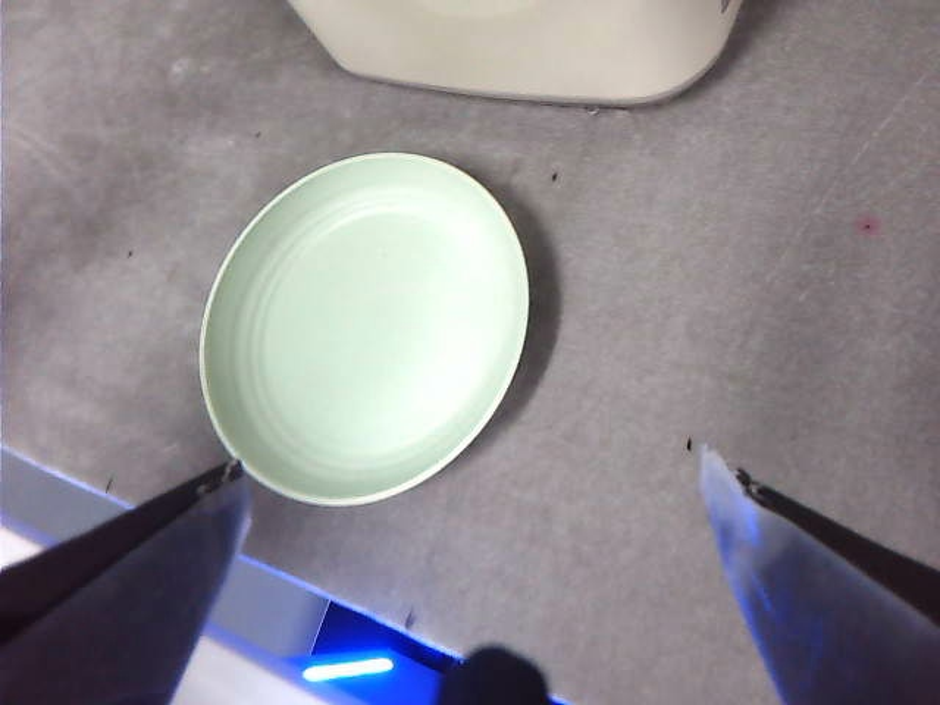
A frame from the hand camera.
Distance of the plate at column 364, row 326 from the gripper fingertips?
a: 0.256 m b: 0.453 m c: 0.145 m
a: 0.256 m
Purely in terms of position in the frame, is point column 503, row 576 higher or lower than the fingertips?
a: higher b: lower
b: lower
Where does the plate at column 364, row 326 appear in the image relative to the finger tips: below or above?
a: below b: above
b: above
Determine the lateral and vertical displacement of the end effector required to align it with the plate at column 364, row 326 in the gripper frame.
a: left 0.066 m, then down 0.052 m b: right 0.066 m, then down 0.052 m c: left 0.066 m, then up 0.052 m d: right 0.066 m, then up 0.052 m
a: left 0.066 m, then down 0.052 m
